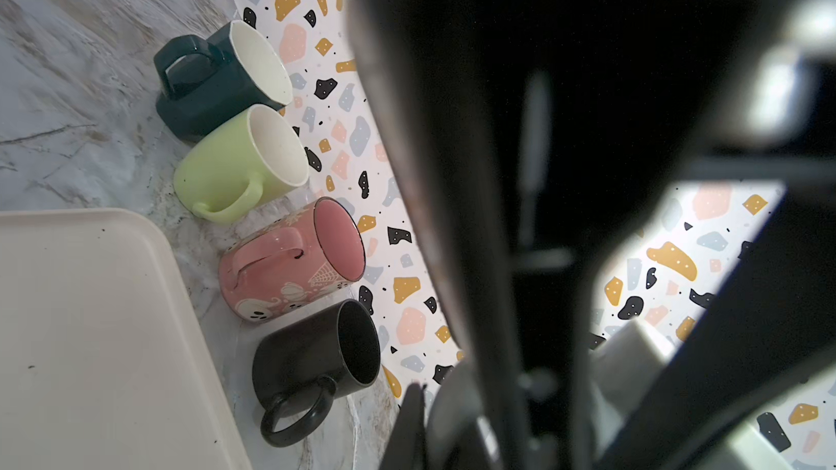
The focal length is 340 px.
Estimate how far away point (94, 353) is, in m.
0.22
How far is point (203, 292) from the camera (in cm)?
31.6
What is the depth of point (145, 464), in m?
0.23
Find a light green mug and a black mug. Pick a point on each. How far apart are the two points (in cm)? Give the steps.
Light green mug: at (244, 166), depth: about 30.1 cm
Black mug: at (318, 360), depth: about 31.3 cm
Offset across the image: about 17.5 cm
Depth offset = 31.3 - 30.1 = 1.2 cm
Straight-line distance = sqrt(offset across the image^2 + depth offset^2) = sqrt(17.5^2 + 1.2^2) = 17.5 cm
